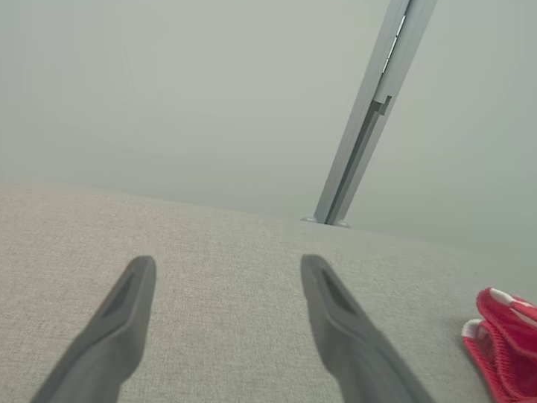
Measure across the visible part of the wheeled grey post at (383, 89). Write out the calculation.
True size ≈ 6.2 cm
Edge pixels: (362, 81), (396, 94)
Apparent size = sqrt((396 - 362)^2 + (94 - 81)^2) = 36 px
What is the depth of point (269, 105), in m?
0.624
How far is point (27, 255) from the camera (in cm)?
28.9
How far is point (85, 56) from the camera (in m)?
0.586
